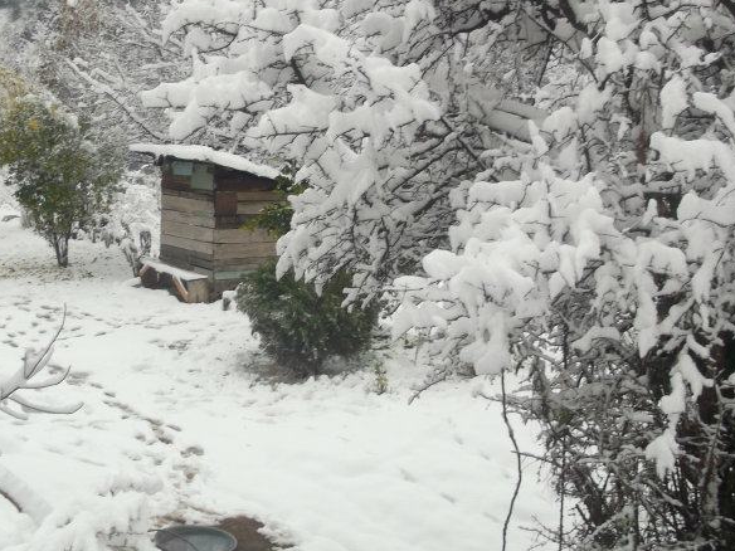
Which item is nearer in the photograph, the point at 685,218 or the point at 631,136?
the point at 685,218

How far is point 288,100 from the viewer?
3369 millimetres

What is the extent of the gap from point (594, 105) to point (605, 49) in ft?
0.59

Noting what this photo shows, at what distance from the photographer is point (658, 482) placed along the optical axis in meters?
2.92

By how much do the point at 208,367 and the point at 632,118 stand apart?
6.24 m

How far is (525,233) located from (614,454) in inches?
38.7

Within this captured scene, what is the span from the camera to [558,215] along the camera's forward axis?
95.4 inches

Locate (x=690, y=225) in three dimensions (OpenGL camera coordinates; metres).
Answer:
(0.87, 0.14, -2.33)

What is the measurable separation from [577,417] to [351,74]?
152cm

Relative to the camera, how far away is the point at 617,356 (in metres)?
2.97

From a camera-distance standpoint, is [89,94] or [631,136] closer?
[631,136]

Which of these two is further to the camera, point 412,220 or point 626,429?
point 412,220

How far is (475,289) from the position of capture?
2.33 meters

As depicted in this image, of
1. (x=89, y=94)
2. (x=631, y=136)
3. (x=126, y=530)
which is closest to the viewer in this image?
(x=126, y=530)

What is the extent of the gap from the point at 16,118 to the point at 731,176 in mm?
12669

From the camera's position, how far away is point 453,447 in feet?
21.2

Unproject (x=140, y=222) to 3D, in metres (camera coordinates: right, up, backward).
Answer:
(-3.78, 0.89, -13.20)

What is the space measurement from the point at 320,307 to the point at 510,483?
2.66 m

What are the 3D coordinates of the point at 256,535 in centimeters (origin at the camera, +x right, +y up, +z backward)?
(-67, -155, -485)

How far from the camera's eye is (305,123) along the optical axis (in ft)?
9.65

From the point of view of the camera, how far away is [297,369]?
27.1 ft

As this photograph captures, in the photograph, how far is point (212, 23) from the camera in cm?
313

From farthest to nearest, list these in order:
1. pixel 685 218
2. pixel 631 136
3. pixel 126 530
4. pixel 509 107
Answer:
pixel 509 107 → pixel 631 136 → pixel 685 218 → pixel 126 530
